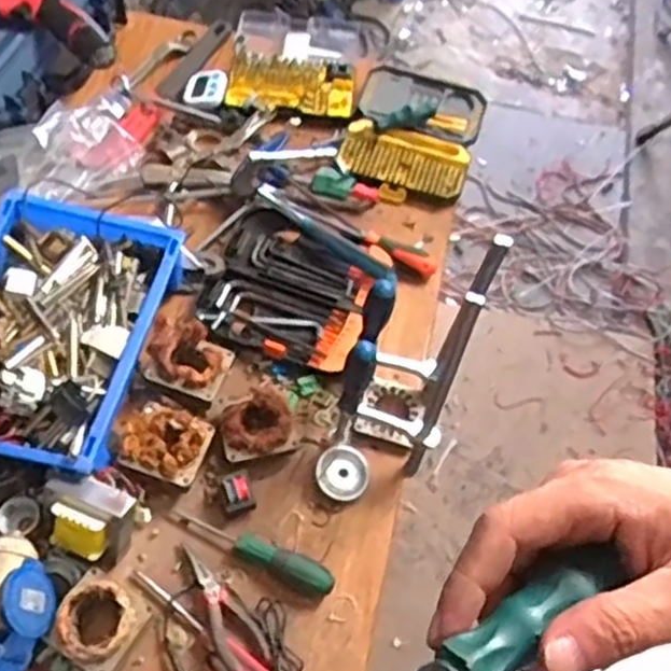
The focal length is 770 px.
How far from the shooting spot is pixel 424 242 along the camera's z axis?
1095 millimetres

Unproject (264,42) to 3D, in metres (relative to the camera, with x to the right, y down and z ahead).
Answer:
(-0.116, -0.480, 1.289)

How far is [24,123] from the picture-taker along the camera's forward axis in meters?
1.07

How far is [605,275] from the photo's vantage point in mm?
2147

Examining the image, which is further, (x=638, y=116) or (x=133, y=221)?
(x=638, y=116)

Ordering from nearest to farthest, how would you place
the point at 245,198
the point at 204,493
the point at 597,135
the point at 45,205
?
1. the point at 204,493
2. the point at 45,205
3. the point at 245,198
4. the point at 597,135

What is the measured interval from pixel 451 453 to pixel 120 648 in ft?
3.58

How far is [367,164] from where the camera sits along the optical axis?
1159mm

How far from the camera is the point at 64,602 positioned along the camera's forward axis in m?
0.74

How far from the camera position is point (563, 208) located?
226.0 cm

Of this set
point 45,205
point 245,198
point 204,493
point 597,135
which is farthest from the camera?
point 597,135

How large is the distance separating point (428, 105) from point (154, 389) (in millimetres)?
606

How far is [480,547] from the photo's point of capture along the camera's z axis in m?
0.25

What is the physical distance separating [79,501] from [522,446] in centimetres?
119.1

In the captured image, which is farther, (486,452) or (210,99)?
(486,452)

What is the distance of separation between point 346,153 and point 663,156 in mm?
1685

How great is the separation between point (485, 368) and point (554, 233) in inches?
22.82

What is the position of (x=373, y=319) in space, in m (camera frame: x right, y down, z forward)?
(0.041, -0.017, 0.835)

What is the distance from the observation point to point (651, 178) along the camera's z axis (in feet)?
7.83

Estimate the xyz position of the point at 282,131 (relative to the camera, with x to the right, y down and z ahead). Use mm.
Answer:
(-78, -301, 1157)

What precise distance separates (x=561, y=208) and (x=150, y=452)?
1.74m

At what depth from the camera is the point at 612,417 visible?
1.80 meters

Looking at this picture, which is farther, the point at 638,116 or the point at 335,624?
the point at 638,116
